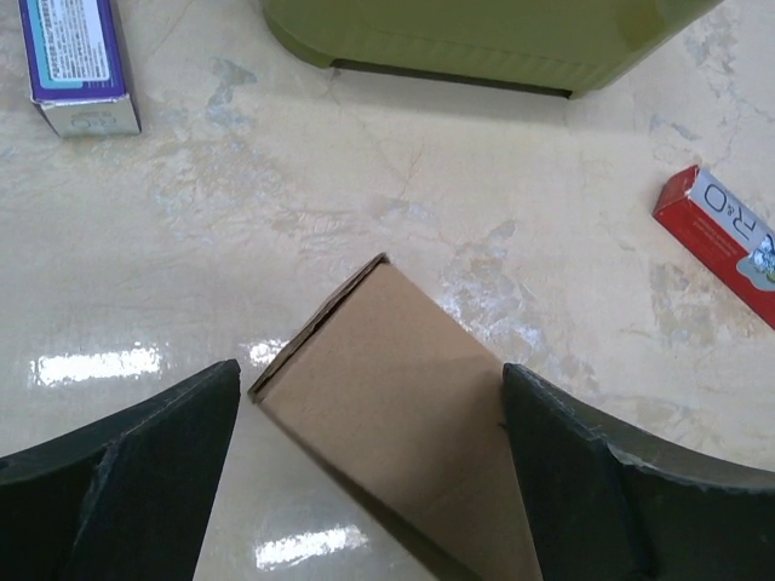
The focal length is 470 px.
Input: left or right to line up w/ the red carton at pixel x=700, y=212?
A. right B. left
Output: A. right
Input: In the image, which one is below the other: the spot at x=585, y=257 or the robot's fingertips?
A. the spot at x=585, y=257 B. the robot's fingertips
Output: B. the robot's fingertips
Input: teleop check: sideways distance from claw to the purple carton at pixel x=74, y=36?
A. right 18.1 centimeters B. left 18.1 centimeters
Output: B. left 18.1 centimeters
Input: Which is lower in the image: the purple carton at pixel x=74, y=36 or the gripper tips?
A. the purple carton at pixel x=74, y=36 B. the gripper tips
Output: B. the gripper tips
